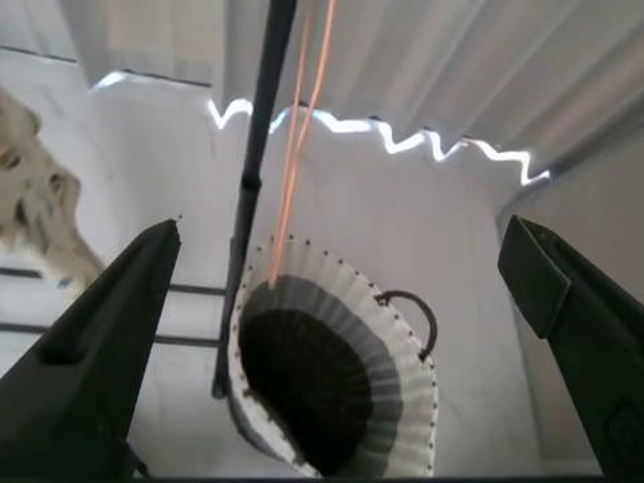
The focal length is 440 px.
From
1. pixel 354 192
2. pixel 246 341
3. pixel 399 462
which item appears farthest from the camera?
pixel 354 192

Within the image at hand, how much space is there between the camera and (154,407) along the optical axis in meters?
1.061

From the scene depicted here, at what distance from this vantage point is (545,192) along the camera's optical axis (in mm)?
1386

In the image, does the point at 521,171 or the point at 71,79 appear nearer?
the point at 71,79

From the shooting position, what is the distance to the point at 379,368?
3.278ft

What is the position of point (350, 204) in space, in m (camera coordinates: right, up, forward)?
(0.092, 0.118, 1.417)

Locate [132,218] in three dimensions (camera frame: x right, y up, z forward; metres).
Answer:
(-0.545, 0.067, 1.228)

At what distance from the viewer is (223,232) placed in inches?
50.46

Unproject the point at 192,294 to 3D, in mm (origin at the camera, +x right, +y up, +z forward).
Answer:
(-357, -147, 1186)

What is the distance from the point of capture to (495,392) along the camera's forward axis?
130.0 cm

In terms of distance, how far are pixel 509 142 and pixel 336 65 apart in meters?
0.706

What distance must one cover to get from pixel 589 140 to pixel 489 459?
1029mm

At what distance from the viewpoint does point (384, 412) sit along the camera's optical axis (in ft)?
3.167

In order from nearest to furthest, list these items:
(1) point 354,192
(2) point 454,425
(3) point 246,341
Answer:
(3) point 246,341
(2) point 454,425
(1) point 354,192

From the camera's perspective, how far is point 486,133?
1.529 meters

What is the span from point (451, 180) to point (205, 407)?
1.083 meters

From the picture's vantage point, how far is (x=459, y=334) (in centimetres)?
133.9

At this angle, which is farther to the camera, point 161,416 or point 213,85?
point 213,85

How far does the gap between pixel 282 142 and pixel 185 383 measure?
804mm

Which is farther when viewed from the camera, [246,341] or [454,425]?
[454,425]

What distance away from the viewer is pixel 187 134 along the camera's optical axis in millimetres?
1372

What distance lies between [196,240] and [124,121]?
0.457m

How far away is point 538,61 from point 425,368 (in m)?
0.919
